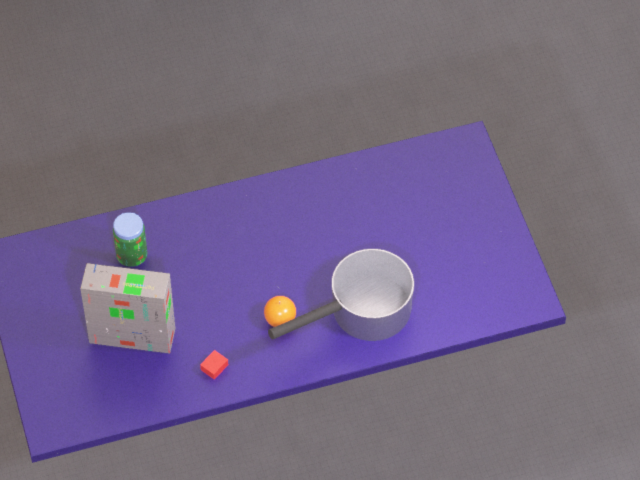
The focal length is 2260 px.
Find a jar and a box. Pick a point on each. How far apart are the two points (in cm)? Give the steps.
Jar: pixel (129, 239), depth ≈ 472.7 cm
Box: pixel (128, 308), depth ≈ 456.9 cm
Difference across the image ≈ 14.0 cm
Depth difference = 472.7 − 456.9 = 15.8 cm
Total distance = √(difference across the image² + depth difference²) = √(14.0² + 15.8²) = 21.1 cm
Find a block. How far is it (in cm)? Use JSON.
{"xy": [214, 364], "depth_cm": 465.4}
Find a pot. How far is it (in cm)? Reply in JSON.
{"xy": [364, 297], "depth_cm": 476.5}
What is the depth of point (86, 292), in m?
4.54
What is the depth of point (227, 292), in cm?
477.8
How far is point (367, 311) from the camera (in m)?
4.75
